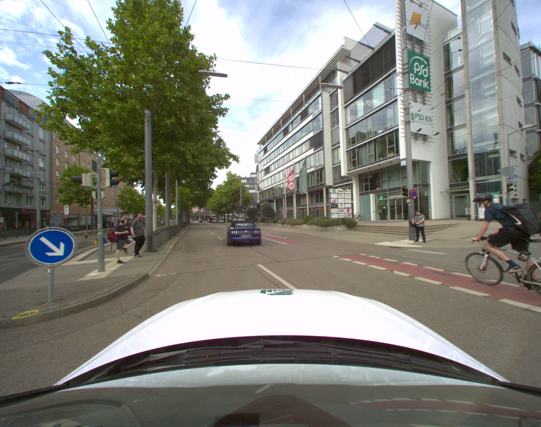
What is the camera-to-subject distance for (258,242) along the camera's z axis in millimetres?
10398

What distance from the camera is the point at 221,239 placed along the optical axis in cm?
1585

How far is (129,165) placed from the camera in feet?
31.8

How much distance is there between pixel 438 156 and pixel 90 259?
99.7 feet

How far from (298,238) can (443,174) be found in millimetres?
19523

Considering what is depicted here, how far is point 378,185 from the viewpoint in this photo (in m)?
27.1

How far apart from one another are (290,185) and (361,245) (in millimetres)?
20034

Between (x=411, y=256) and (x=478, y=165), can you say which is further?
(x=478, y=165)

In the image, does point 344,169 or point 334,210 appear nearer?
point 334,210

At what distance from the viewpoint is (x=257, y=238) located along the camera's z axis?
1034 cm

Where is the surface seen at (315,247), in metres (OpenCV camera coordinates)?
(2.06, 1.75, 10.18)

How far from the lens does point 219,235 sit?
19326 millimetres

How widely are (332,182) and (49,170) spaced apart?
57.4 metres

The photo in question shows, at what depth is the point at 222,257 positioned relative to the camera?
7.95 meters

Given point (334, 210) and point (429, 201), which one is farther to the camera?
point (429, 201)

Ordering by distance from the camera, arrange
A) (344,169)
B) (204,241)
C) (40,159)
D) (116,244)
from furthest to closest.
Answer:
(40,159), (344,169), (204,241), (116,244)

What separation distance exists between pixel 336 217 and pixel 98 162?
18334mm

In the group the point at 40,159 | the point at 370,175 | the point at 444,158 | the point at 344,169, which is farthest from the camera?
the point at 40,159

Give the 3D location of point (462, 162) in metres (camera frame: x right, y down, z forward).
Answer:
(21.11, -5.55, 22.74)

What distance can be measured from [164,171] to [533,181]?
35.7 metres

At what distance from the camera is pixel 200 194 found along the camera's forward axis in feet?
181

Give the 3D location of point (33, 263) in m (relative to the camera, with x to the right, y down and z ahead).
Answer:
(-9.80, 2.06, 8.24)

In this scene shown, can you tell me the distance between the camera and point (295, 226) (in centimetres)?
2682
